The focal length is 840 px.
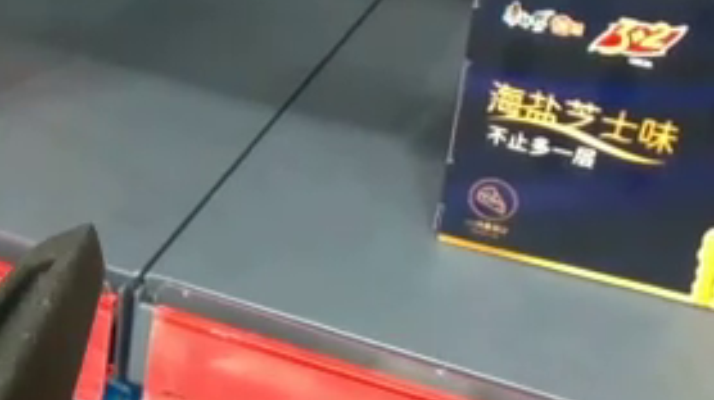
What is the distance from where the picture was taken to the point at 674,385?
0.260 metres

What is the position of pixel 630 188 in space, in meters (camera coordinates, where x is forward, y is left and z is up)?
(0.286, -0.093, 0.004)

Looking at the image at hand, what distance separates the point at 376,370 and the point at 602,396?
7.0cm

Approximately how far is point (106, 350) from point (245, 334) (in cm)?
5.3

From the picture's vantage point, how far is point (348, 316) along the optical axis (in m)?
0.274

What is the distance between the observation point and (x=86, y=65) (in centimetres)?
39.6

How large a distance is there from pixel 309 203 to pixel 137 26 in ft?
0.543

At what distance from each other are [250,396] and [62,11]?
25.7 centimetres

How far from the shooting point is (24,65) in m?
0.391

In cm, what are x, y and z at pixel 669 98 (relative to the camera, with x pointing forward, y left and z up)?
(26.7, -9.9, 3.2)

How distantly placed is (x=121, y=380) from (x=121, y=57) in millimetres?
178

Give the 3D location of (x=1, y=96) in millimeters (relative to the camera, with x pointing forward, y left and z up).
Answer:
(368, 153, 44)

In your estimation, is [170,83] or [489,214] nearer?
[489,214]

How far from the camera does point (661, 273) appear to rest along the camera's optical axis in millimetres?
296

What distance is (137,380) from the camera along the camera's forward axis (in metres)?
0.280

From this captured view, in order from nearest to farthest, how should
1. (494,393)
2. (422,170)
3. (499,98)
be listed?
(494,393)
(499,98)
(422,170)

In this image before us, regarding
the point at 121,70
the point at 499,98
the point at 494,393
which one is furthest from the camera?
the point at 121,70

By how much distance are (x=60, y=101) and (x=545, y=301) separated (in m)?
0.222

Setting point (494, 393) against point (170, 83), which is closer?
point (494, 393)

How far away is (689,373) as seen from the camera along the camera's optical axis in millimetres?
265

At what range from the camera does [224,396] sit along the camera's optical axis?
27.0 cm

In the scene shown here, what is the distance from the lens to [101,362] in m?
0.284

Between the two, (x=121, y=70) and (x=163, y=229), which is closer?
(x=163, y=229)
